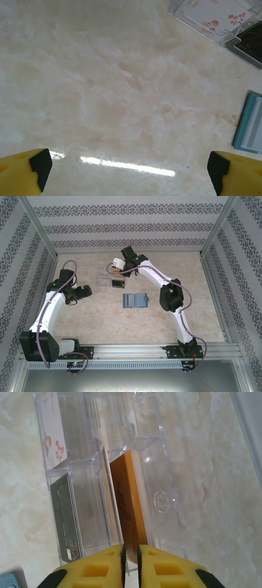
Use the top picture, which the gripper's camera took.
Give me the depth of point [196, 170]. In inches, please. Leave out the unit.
10.9
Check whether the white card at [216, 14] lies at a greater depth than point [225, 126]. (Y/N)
N.
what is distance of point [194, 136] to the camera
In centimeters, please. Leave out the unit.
26.9
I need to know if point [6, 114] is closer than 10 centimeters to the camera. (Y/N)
N.
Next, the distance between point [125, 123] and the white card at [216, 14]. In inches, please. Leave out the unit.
7.8
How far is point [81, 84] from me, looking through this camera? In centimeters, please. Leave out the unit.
22.1
